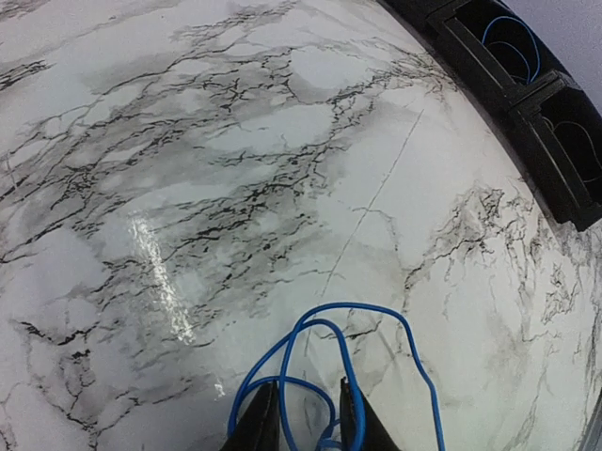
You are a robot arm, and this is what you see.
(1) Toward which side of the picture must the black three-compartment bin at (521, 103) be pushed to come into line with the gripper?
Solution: left
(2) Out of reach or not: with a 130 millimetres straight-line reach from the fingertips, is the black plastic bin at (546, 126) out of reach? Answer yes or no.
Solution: Yes
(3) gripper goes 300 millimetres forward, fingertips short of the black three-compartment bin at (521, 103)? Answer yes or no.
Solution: No
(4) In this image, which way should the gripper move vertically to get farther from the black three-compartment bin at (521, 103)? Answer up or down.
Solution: down
